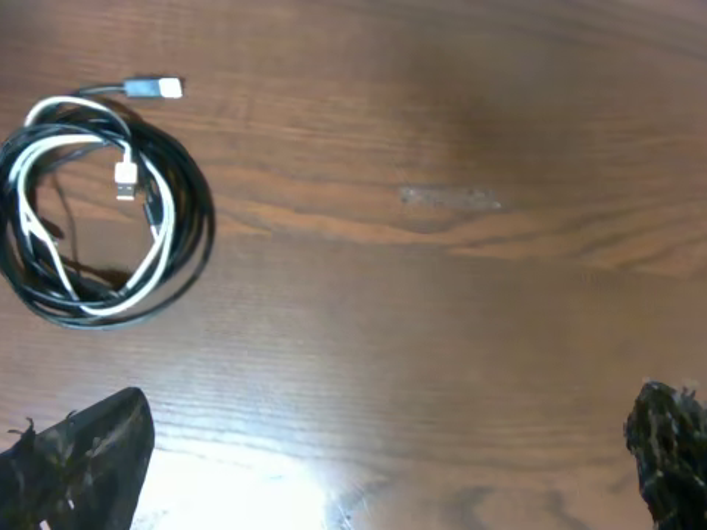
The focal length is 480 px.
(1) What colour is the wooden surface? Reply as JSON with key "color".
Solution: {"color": "brown"}
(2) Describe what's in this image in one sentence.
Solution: A coiled bundle of black and white cables, with a USB plug visible, lies on a brown wooden surface, with two dark gripper fingers at the bottom corners.
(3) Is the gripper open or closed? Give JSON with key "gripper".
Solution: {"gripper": "open"}
(4) How far is pixel 582,337 away from the faint pale scuff at 452,198?
Solution: Roughly 155 millimetres in a straight line.
(5) Measure pixel 569,236 to pixel 295,273, straight line.
Solution: Looks like 225 millimetres.
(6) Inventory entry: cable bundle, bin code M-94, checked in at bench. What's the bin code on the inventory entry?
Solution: M-94
